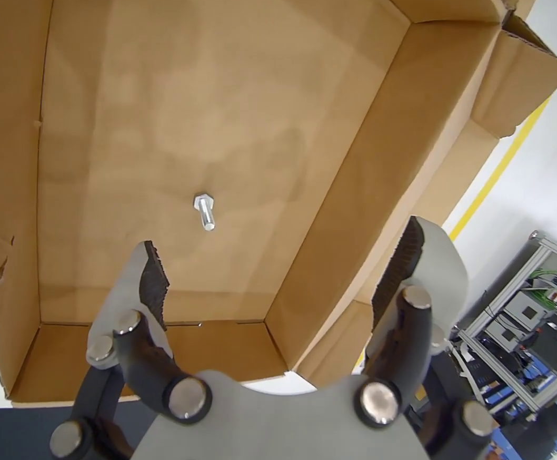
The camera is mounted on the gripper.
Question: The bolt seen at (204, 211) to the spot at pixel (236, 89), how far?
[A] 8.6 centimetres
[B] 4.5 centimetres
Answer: [A] 8.6 centimetres

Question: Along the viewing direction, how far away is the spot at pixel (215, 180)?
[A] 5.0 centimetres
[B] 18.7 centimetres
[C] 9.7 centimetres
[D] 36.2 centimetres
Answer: [B] 18.7 centimetres

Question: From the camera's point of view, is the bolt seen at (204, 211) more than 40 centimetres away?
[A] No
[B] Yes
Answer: [A] No

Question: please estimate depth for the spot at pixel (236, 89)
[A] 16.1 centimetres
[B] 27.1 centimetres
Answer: [A] 16.1 centimetres

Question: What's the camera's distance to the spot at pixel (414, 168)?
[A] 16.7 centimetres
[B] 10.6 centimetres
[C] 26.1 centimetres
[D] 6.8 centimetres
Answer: [A] 16.7 centimetres

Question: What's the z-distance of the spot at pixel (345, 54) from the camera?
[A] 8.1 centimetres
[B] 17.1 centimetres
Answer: [B] 17.1 centimetres

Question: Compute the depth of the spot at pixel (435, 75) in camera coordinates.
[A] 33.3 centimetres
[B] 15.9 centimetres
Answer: [B] 15.9 centimetres

